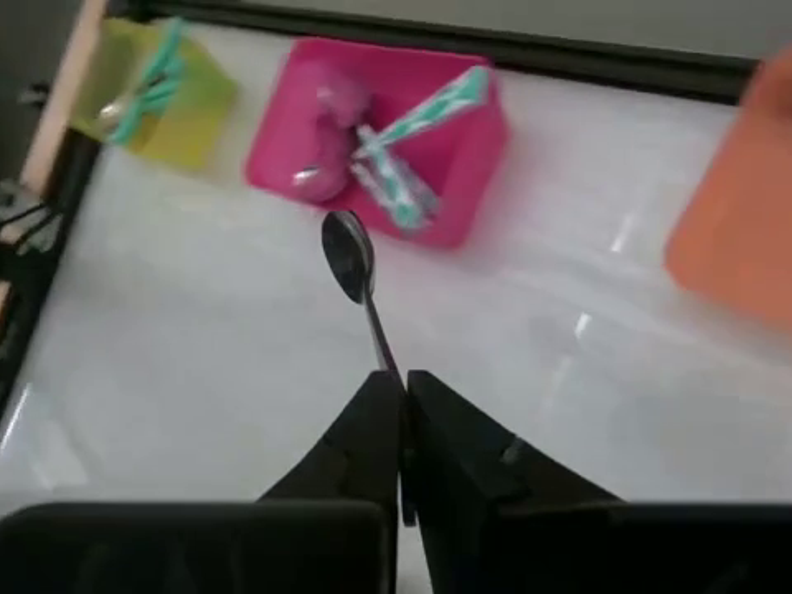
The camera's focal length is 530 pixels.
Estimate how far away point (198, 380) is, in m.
0.526
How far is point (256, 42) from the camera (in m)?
0.556
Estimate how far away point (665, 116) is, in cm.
33.2
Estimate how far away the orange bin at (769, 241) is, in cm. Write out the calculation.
Physical span ≈ 13.3 cm
Opposite edges: (768, 63), (768, 322)
Apparent span = 322 - 63 = 259 px
Distance = focal length · physical span / apparent span = 530 · 13.3 / 259 = 27.2 cm
